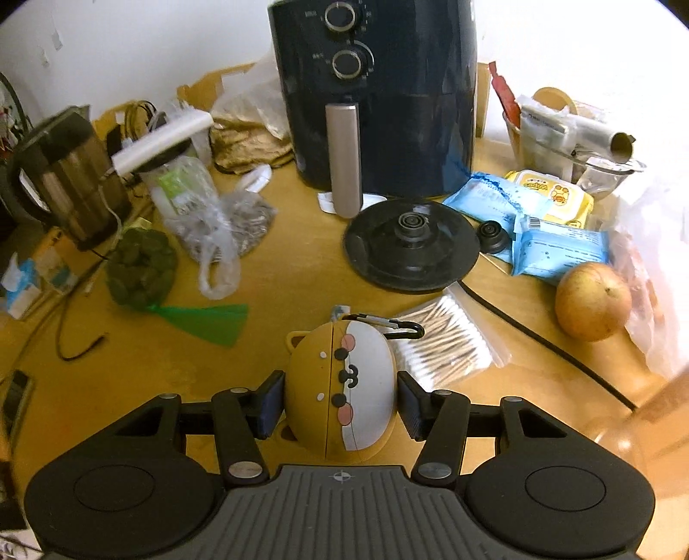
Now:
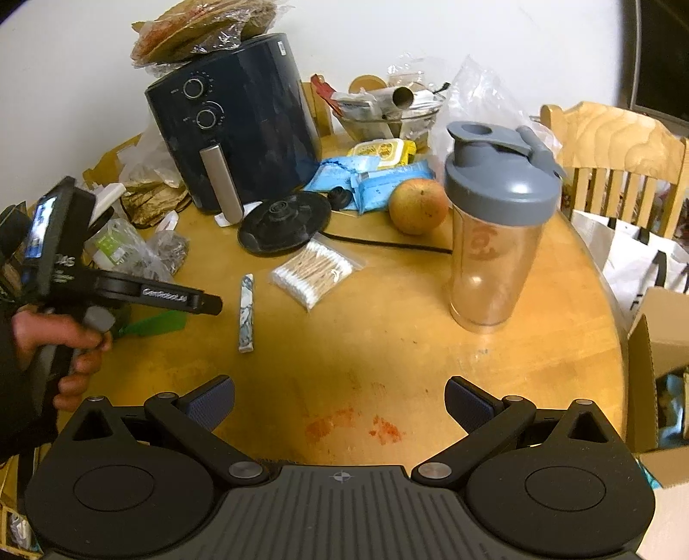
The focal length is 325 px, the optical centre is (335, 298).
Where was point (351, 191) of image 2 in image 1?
[511, 235]
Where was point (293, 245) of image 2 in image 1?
[418, 288]
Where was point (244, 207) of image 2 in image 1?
[364, 198]
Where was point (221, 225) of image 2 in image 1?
[325, 209]
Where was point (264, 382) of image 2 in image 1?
hidden
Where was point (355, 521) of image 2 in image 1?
on the gripper
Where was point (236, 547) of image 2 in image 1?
on the gripper
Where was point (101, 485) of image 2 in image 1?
on the gripper
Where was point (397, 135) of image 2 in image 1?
[575, 180]
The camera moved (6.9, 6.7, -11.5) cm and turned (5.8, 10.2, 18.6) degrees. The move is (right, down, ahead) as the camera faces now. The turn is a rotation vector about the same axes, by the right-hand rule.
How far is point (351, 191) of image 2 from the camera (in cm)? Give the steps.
Match in image 1: (511, 235)
Lens distortion: too large to triangulate
Depth ≈ 40.0 cm
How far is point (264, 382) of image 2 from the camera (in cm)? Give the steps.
Match in image 1: hidden, so can't triangulate
Depth ≈ 28.5 cm
